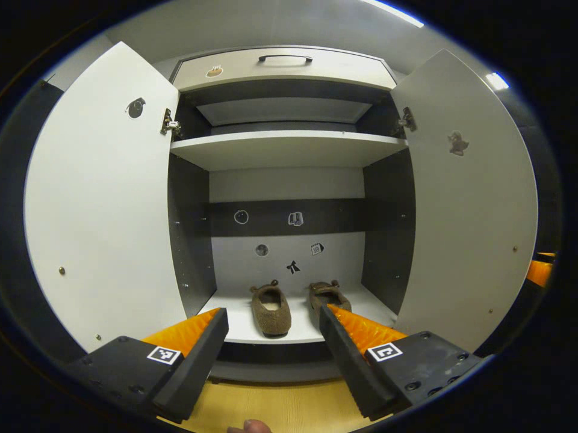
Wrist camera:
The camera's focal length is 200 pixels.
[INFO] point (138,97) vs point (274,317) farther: point (274,317)
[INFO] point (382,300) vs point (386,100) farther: point (382,300)
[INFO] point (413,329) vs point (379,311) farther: point (379,311)
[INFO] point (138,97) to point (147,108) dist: 1.4 in
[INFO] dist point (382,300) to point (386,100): 22.8 in
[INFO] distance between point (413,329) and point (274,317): 11.4 in
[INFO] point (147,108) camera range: 7.8 in
